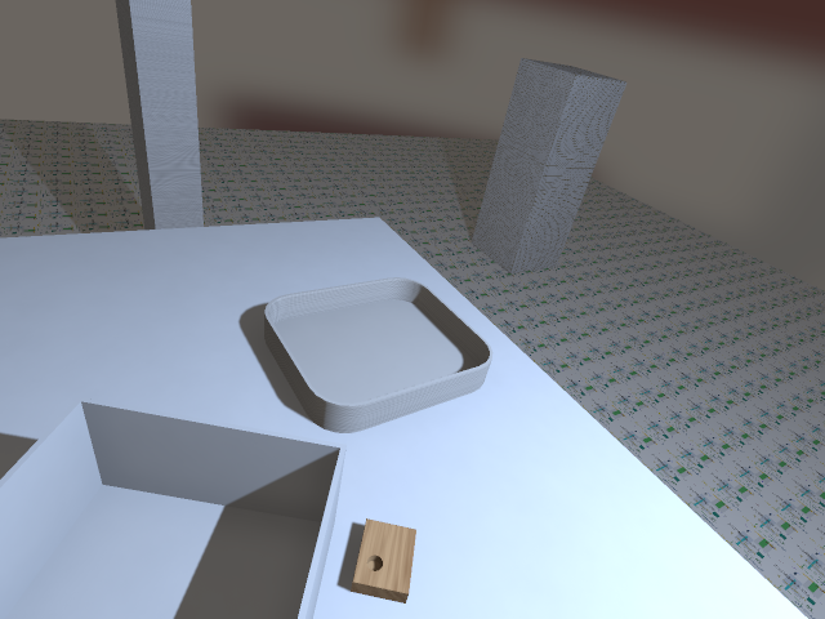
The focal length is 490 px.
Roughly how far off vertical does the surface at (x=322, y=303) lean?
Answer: 0 deg
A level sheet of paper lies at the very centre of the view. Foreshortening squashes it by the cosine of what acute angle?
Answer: 58 deg
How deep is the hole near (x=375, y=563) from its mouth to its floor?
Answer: 9 millimeters
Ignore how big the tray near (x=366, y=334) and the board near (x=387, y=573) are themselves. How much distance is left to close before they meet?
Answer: 124 millimeters
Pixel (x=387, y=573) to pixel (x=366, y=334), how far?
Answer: 376 millimeters
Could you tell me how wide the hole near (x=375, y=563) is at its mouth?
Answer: 15 millimeters
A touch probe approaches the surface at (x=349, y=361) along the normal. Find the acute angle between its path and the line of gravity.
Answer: 0 deg
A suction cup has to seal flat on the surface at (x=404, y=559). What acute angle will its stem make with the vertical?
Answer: 0 deg
